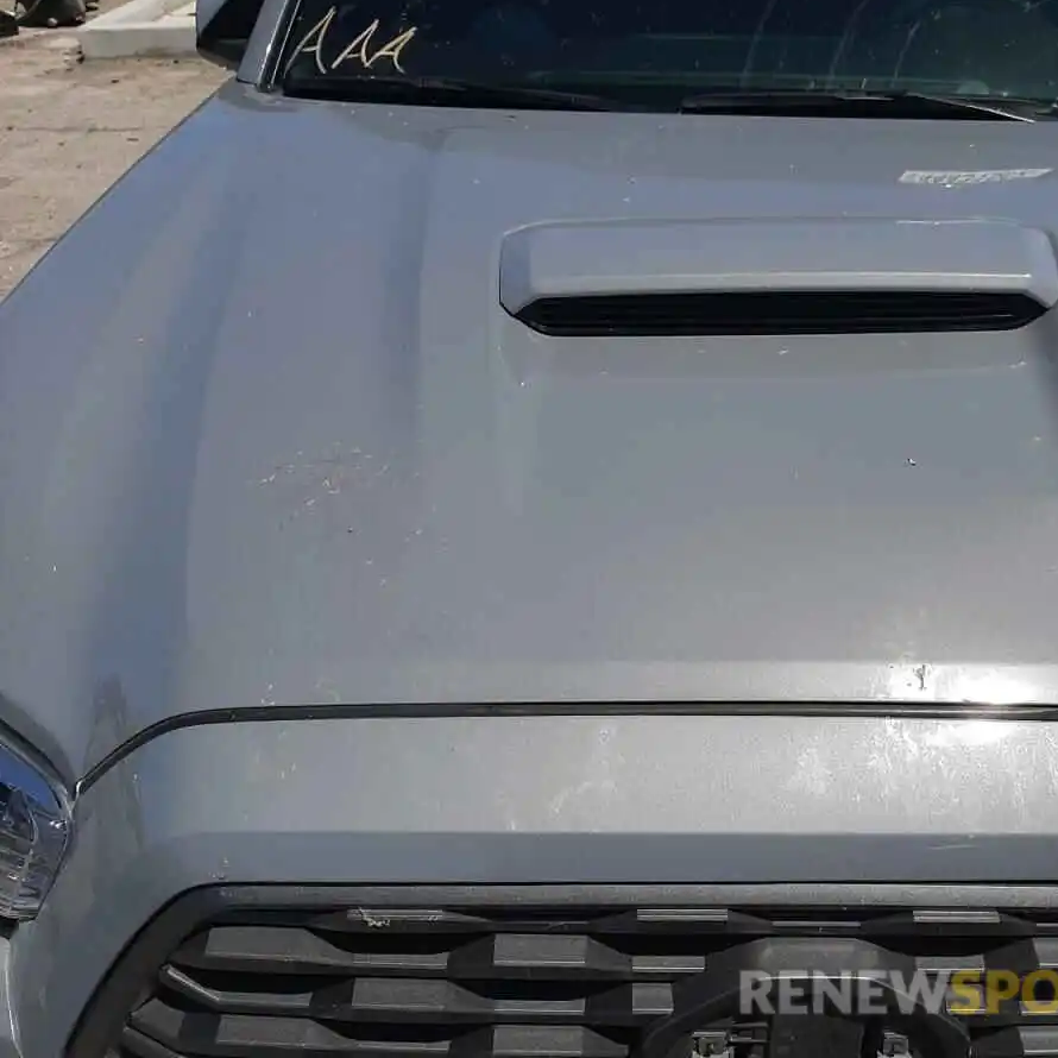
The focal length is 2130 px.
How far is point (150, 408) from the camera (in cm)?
239.2
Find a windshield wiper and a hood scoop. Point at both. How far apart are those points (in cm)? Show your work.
Windshield wiper: at (852, 105), depth ≈ 306.0 cm
Hood scoop: at (780, 278), depth ≈ 248.6 cm
Gap in the image plane ≈ 32.4 cm
Depth gap = 306.0 - 248.6 = 57.4 cm
Straight-line distance = √(gap in the image plane² + depth gap²) = √(32.4² + 57.4²) = 65.9 cm
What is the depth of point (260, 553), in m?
2.213
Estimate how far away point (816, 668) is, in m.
2.118
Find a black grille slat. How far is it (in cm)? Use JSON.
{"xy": [776, 314], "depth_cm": 248.7}
